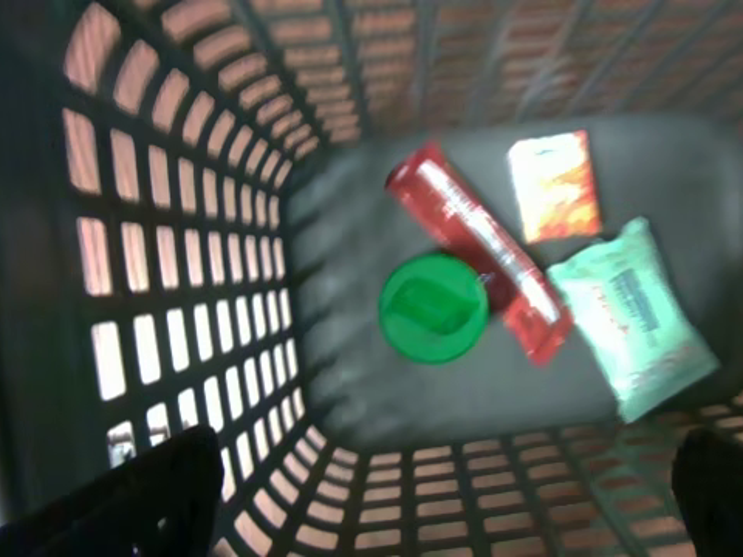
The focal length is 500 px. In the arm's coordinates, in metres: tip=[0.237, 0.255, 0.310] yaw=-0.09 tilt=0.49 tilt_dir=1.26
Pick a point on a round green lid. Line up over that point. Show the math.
Round green lid: pixel (432, 296)
Going straight down, the gripper lands at: (401, 343)
Error right in the image ~ 0.018 m
Error up in the image ~ 0.028 m
Image right, in the arm's axes = (cos(yaw), sin(yaw)) = (cos(-0.09), sin(-0.09)) = (0.996, -0.090)
Image up, in the arm's axes = (-sin(yaw), cos(yaw)) = (0.090, 0.996)
Move = error right * image right + error up * image up = 0.018 * (0.996, -0.090) + 0.028 * (0.090, 0.996) = (0.020, 0.026) m
Goal = tip + move = (0.237, 0.255) + (0.020, 0.026) = (0.257, 0.281) m
Length of the move = sqrt(0.020**2 + 0.026**2) = 0.033 m
Lined up to begin with (within 0.02 m)? 0.033 >= 0.02, so no
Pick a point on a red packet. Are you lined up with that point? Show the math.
Red packet: pixel (426, 183)
Going straight down, the gripper lands at: (401, 343)
Error right in the image ~ 0.018 m
Error up in the image ~ 0.108 m
Image right, in the arm's axes = (cos(yaw), sin(yaw)) = (cos(-0.09), sin(-0.09)) = (0.996, -0.090)
Image up, in the arm's axes = (-sin(yaw), cos(yaw)) = (0.090, 0.996)
Move = error right * image right + error up * image up = 0.018 * (0.996, -0.090) + 0.108 * (0.090, 0.996) = (0.028, 0.106) m
Goal = tip + move = (0.237, 0.255) + (0.028, 0.106) = (0.265, 0.361) m
Length of the move = sqrt(0.028**2 + 0.106**2) = 0.110 m
Lined up (within 0.02 m)? 0.110 >= 0.02, so no
